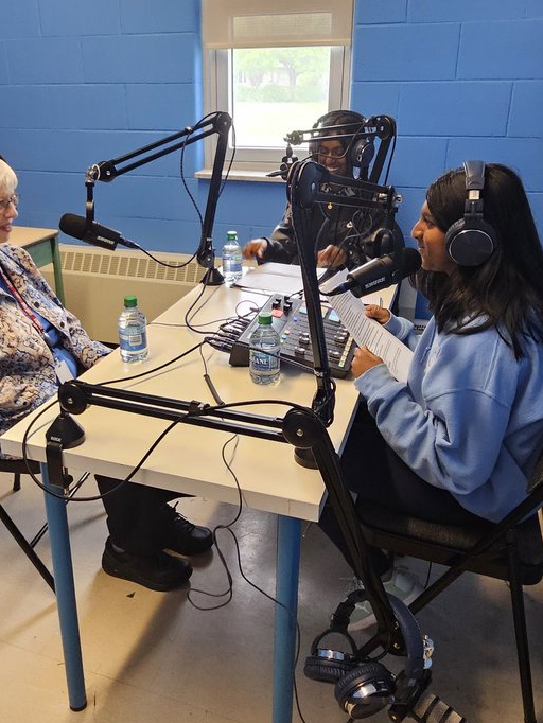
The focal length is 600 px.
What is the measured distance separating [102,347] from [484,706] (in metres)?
1.50

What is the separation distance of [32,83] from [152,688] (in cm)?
276

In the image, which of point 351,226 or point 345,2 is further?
point 345,2

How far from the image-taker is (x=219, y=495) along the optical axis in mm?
1059

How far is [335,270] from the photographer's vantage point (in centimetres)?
172

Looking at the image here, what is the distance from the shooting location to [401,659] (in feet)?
5.30

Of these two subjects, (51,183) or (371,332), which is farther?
(51,183)

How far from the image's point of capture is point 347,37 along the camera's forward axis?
2471mm

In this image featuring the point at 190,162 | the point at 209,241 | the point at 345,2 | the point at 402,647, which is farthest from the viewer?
the point at 190,162

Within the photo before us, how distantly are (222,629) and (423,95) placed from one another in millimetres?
2109

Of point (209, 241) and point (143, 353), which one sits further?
point (209, 241)

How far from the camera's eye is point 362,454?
59.2 inches

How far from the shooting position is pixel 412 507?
4.50 ft

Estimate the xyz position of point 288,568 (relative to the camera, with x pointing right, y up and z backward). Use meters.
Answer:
(0.03, -0.38, -1.13)

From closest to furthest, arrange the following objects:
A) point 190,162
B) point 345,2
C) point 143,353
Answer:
point 143,353 < point 345,2 < point 190,162

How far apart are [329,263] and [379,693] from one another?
105 centimetres

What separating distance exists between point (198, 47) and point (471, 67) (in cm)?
118

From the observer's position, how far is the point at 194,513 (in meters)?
2.15

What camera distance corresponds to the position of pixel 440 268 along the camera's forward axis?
134 centimetres

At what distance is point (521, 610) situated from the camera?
1395 millimetres

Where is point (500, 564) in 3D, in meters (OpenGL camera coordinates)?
(0.49, -0.43, -1.34)

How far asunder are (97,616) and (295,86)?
2295 millimetres

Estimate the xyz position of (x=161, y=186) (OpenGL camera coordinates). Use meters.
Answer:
(-0.55, 0.87, -2.93)
